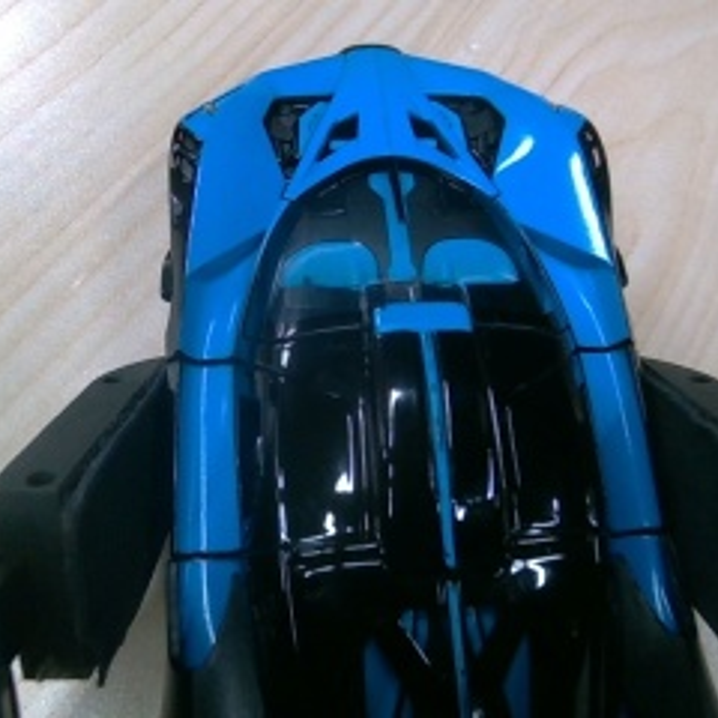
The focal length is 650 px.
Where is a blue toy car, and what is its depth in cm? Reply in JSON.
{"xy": [426, 566], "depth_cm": 7.4}
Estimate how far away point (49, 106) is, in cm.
13.1
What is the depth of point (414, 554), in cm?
7.4
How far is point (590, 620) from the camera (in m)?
0.074
